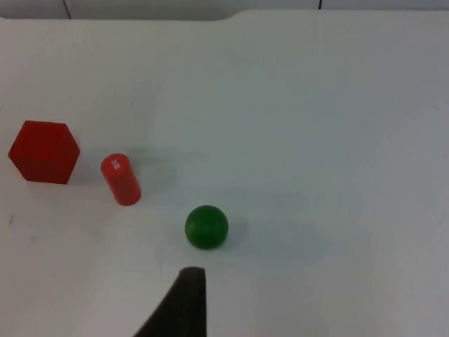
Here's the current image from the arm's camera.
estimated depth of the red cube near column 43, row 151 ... 45.3 cm
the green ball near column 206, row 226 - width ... 4.3 cm
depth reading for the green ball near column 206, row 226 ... 41.0 cm
